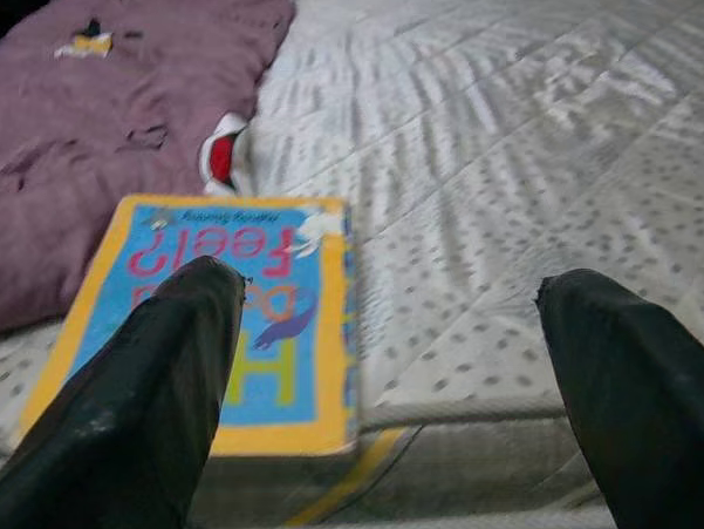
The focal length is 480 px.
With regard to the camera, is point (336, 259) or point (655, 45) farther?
point (655, 45)

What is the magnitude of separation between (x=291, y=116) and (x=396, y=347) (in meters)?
0.324

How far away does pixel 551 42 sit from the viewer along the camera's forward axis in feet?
2.092

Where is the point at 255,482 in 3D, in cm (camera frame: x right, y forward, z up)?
(-5.0, 24.7, -11.3)

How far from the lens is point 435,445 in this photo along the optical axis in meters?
0.249

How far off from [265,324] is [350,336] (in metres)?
0.051

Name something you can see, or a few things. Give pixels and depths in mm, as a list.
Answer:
- book (258, 326): 277 mm

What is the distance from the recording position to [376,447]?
0.248 meters

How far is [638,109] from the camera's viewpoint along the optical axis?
48.6cm

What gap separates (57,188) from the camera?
0.328 m

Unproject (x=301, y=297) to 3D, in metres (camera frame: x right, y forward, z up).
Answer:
(-0.031, 0.291, -0.020)

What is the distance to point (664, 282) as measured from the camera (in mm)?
309

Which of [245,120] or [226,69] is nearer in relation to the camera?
[245,120]

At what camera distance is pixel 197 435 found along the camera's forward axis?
0.076 meters

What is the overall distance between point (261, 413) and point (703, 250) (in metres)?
0.316

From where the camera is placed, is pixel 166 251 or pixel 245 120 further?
pixel 245 120

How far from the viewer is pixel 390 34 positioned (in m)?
0.693

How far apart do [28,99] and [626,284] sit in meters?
0.629
